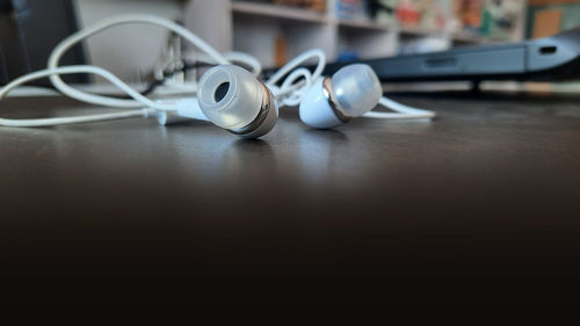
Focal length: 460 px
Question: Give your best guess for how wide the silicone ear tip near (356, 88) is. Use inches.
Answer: 0.5 inches.

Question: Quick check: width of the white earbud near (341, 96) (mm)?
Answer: 11 millimetres.

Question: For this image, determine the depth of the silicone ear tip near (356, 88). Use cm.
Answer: 10.9 centimetres.

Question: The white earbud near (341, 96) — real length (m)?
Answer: 0.021 metres.

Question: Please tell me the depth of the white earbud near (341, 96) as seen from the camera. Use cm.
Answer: 11.1 centimetres.

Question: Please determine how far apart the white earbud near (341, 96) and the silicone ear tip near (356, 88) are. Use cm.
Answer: 0.4 centimetres.

